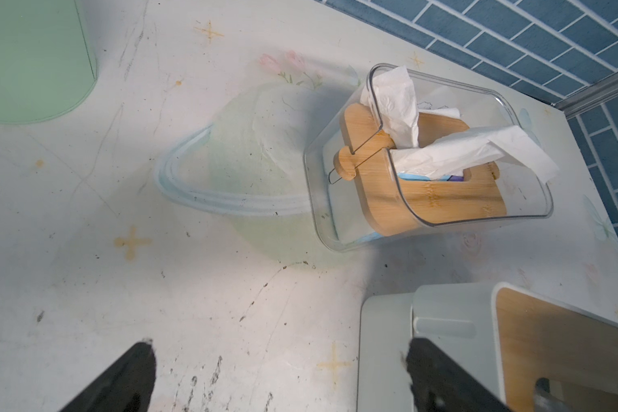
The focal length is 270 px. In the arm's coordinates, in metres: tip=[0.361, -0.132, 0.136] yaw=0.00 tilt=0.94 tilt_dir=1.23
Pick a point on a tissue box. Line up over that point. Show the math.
Tissue box: at (375, 207)
Where the gripper would land: (211, 327)
Error right in the image ≈ 0.099 m
Error up in the image ≈ 0.076 m
Image right, in the arm's axes = (cos(yaw), sin(yaw)) = (cos(0.00), sin(0.00)) = (1.000, 0.000)
Image up, in the arm's axes = (-sin(yaw), cos(yaw)) = (0.000, 1.000)
Move = error right · image right + error up · image up = 0.099 · (1.000, 0.000) + 0.076 · (0.000, 1.000) = (0.099, 0.076) m
Goal = tip + move = (0.361, -0.132) + (0.099, 0.076) = (0.460, -0.056) m
Distance to move = √(0.099² + 0.076²) = 0.125 m
Already lined up (within 0.02 m)? 0.125 ≥ 0.02, so no
